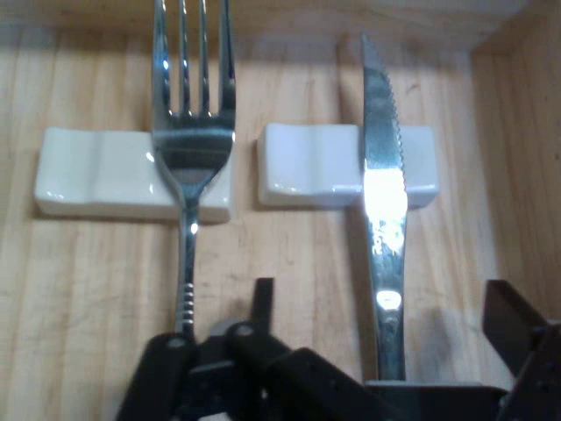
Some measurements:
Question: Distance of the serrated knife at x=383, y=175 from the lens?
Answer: The depth is 22.1 centimetres.

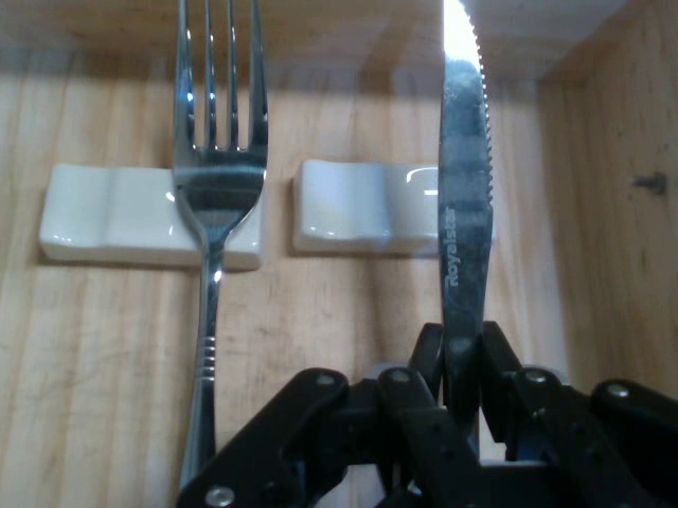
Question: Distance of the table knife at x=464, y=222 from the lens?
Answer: The depth is 17.3 centimetres.

